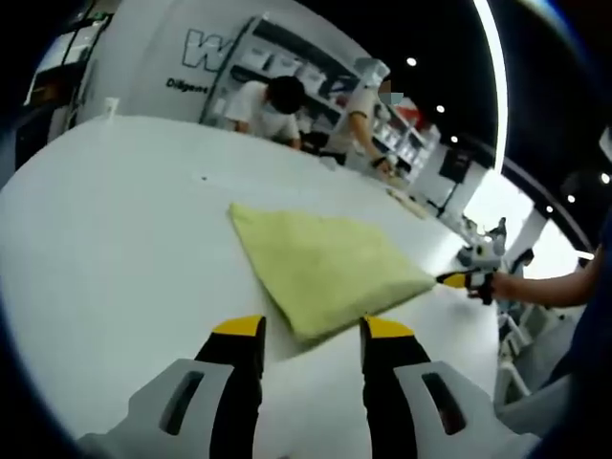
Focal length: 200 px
<question>More than 40cm between the camera and the spot at 201,192? Format: JSON</question>
<answer>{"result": false}</answer>
<question>I want to know how far the spot at 201,192 is from the spot at 308,57. Measure in cm. Format: JSON</question>
<answer>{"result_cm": 272.3}</answer>
<question>Between the spot at 320,209 and the spot at 458,238, what's the distance? Measure in cm. Format: JSON</question>
<answer>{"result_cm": 145.4}</answer>
<question>Could you estimate how far the spot at 320,209 is from the camera? Measure in cm. Format: JSON</question>
<answer>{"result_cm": 44.7}</answer>
